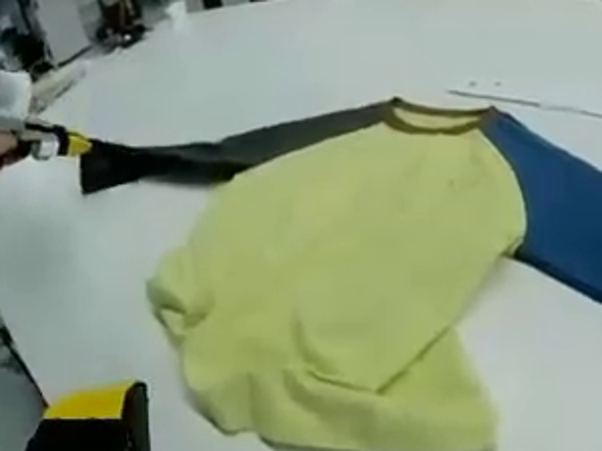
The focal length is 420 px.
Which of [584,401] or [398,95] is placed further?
[398,95]

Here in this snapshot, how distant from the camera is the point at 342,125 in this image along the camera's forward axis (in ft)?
1.660

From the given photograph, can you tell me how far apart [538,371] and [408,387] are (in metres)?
0.083

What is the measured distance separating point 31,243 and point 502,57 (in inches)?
30.28

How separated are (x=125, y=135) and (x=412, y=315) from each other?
633 millimetres

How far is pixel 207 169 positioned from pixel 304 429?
363 mm

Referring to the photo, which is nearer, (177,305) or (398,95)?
(177,305)

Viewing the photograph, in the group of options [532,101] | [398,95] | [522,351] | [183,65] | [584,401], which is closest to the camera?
[584,401]

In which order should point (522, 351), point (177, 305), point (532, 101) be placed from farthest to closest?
point (532, 101), point (177, 305), point (522, 351)

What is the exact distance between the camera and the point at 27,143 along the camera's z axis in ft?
1.551

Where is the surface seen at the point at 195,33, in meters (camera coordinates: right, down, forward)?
(-0.359, -0.599, 1.233)

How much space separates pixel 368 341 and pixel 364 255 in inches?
3.23

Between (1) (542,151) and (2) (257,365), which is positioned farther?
(1) (542,151)

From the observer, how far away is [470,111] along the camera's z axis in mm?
453

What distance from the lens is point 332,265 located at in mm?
342

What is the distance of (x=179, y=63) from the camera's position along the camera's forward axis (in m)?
0.983

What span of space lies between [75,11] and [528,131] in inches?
259.30

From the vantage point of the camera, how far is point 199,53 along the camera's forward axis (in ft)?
3.308

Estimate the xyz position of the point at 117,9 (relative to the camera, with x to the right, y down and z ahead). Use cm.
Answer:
(-285.9, -305.6, 527.2)

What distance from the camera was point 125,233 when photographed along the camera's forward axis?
0.482 metres

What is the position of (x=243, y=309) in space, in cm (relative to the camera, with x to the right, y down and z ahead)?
(-4.7, 6.7, 33.3)

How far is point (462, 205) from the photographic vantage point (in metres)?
0.343

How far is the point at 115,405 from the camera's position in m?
0.094
